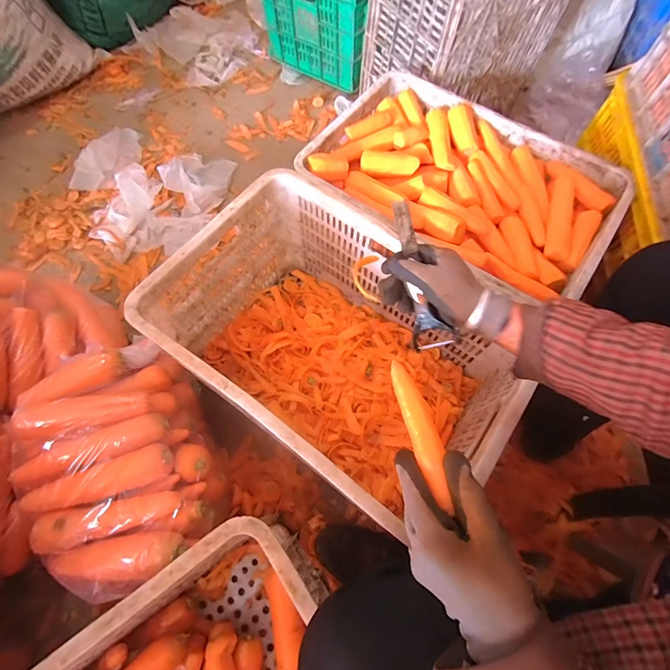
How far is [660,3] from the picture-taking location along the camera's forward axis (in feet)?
2.99

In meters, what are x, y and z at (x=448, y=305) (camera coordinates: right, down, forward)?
(0.125, -0.033, 0.405)

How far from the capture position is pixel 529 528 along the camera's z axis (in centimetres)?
63.2

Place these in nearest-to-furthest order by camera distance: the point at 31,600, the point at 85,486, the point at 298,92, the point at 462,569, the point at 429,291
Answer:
1. the point at 462,569
2. the point at 429,291
3. the point at 85,486
4. the point at 31,600
5. the point at 298,92

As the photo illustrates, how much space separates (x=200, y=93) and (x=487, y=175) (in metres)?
0.94

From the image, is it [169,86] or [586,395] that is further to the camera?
[169,86]

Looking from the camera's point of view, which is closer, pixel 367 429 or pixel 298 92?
pixel 367 429

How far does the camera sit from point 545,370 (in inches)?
14.34

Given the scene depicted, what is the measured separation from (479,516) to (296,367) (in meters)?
0.49

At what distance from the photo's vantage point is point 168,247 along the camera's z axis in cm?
88.0

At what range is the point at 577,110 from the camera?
966 mm

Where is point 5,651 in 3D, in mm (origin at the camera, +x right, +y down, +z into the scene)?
(-461, 442, 514)

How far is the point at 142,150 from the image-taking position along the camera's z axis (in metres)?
1.01

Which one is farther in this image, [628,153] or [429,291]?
[628,153]

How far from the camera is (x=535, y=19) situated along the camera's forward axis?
777 mm

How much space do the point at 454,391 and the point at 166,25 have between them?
59.14 inches

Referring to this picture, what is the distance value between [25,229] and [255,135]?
64.0 cm

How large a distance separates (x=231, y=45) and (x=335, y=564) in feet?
4.93

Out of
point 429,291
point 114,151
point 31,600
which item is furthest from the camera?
point 114,151

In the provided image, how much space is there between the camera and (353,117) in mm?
706

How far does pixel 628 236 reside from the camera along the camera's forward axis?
63.5 cm

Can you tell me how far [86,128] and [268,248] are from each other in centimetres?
78.2

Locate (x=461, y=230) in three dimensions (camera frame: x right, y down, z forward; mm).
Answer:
(207, -172, 598)
